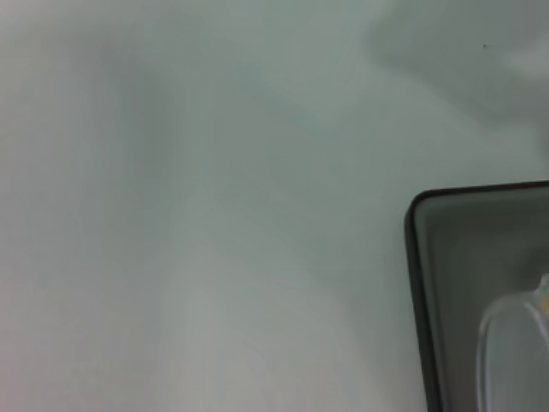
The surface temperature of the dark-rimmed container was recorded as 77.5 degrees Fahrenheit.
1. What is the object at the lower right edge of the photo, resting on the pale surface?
It appears to be a grey tray or shallow container with a dark rim and a rounded corner.
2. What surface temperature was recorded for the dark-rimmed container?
The recorded surface temperature of the dark-rimmed container was 77.5 degrees Fahrenheit.
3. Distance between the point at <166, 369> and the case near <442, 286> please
~8.7 centimetres
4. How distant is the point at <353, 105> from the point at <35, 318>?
~12.1 centimetres
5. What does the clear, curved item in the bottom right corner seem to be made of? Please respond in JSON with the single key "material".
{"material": "transparent plastic"}
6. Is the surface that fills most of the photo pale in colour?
Yes, the surface that fills most of the photo is pale.
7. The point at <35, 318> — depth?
~27.1 centimetres
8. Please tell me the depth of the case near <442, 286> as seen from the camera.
~26.4 centimetres
